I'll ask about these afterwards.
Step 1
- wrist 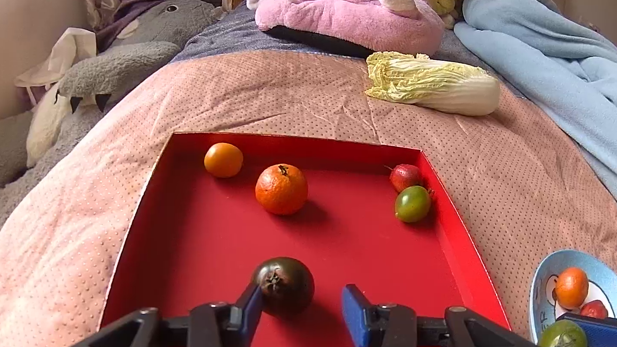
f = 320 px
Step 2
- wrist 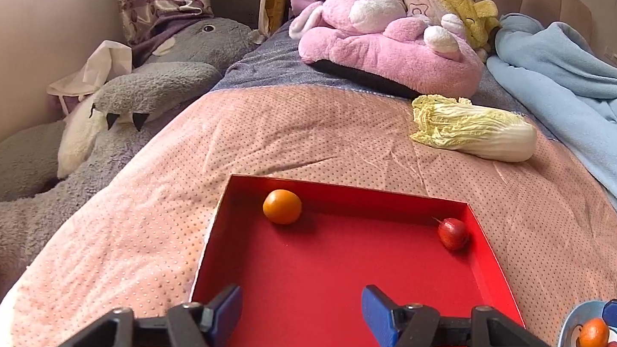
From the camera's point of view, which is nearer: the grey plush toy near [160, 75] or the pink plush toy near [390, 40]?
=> pink plush toy
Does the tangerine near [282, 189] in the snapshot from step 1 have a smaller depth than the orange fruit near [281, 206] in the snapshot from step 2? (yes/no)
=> yes
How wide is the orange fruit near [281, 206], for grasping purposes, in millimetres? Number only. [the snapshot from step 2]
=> 34
